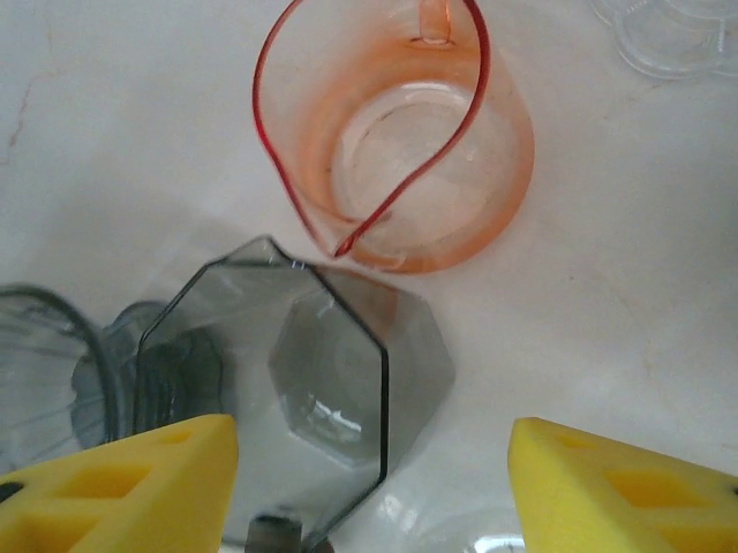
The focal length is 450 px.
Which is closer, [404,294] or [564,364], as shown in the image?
[564,364]

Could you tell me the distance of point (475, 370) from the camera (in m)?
0.200

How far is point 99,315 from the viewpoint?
0.867 feet

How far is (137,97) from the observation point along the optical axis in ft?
0.891

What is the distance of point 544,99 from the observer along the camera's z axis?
203 mm

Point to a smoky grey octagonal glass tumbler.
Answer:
(334, 380)

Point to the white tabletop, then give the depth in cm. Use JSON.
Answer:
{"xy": [623, 288], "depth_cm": 18.6}

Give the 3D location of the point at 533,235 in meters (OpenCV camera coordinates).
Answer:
(0.073, -0.018, 0.199)

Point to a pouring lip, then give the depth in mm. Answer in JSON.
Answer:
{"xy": [344, 245], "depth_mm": 136}

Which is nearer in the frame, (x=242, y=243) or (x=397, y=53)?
(x=397, y=53)

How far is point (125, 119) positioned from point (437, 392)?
0.242 metres

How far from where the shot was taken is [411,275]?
0.697 feet

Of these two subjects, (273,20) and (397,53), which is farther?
(273,20)

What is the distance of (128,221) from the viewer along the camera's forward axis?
265mm

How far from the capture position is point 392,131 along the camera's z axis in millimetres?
222

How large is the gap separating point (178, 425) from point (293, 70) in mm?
149

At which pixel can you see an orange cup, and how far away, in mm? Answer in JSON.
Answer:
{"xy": [438, 173], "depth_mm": 213}

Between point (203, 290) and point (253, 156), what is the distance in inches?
4.90

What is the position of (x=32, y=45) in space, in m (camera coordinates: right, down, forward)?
(-0.225, -0.156, 0.303)

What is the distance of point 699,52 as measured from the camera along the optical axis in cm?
18.6

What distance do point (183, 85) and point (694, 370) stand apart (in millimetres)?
291
